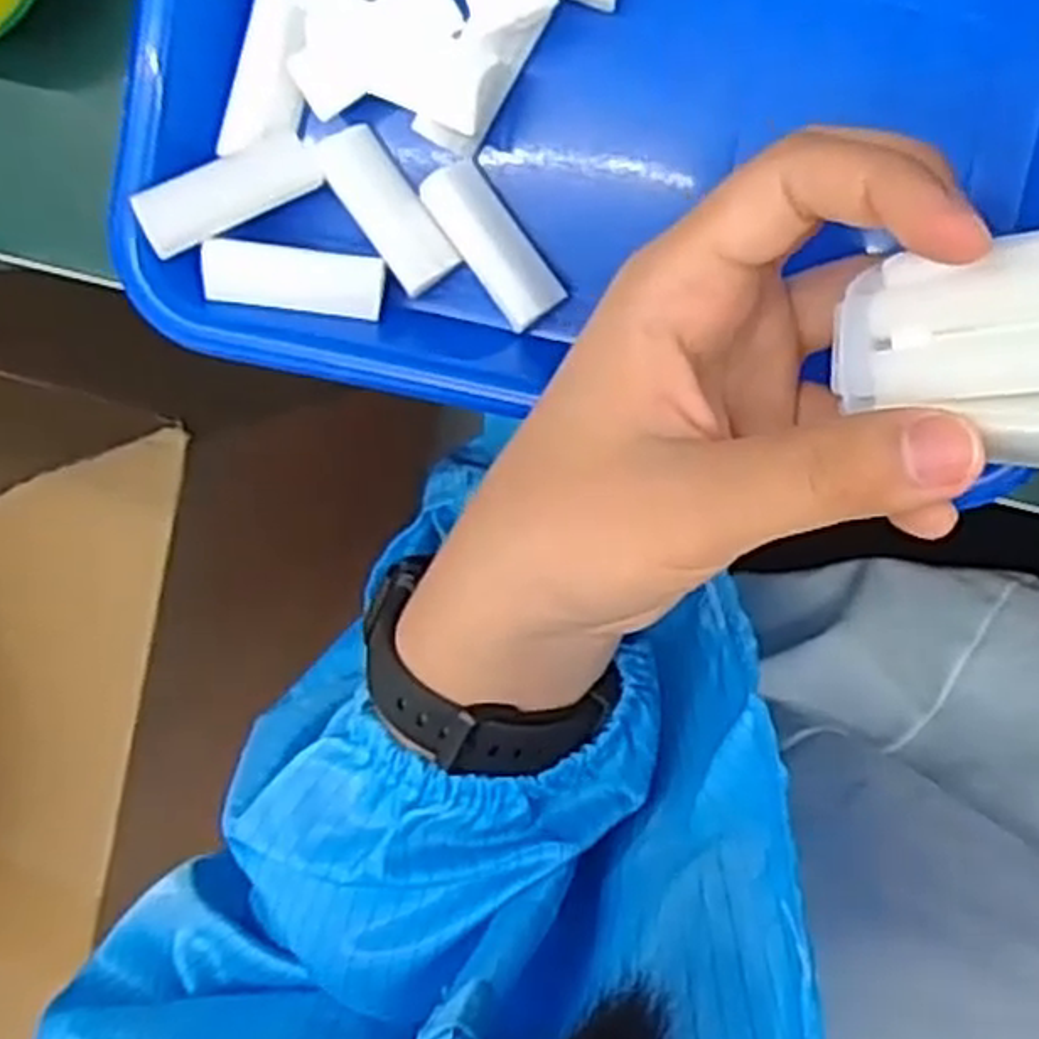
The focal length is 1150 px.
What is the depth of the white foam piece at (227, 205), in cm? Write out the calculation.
Edges: (141, 232), (316, 151)
Physical size: about 5.0 cm
Apparent size = sqrt((316 - 141)^2 + (232 - 151)^2) = 193 px
Distance = focal length * physical size / apparent size = 1150 * 5.0 / 193 = 29.8 cm
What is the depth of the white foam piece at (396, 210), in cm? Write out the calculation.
Edges: (332, 133), (438, 282)
Physical size: about 4.9 cm
Apparent size = sqrt((438 - 332)^2 + (282 - 133)^2) = 183 px
Distance = focal length * physical size / apparent size = 1150 * 4.9 / 183 = 30.8 cm
